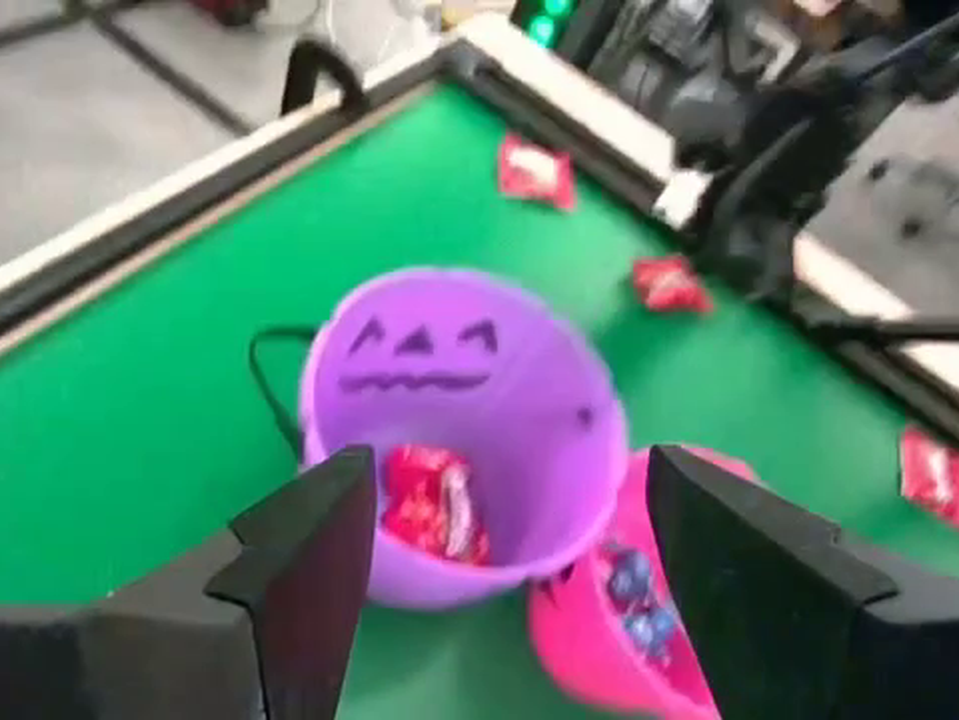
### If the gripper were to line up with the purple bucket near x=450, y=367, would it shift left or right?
left

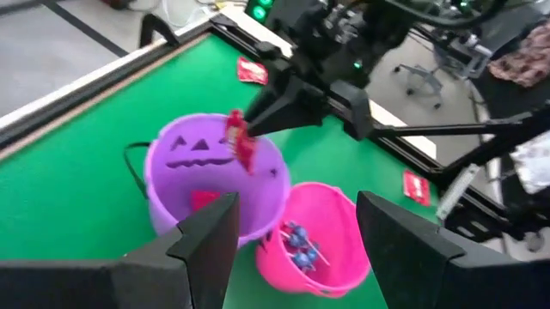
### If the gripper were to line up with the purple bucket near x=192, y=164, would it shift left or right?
left

